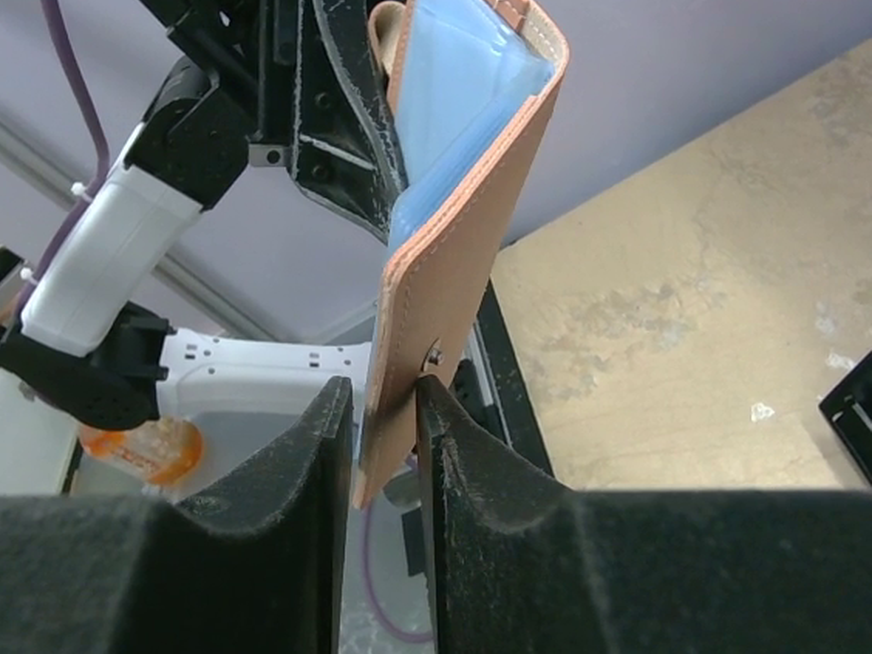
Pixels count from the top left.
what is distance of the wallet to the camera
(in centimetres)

16.2

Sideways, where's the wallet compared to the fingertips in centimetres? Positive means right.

2.5

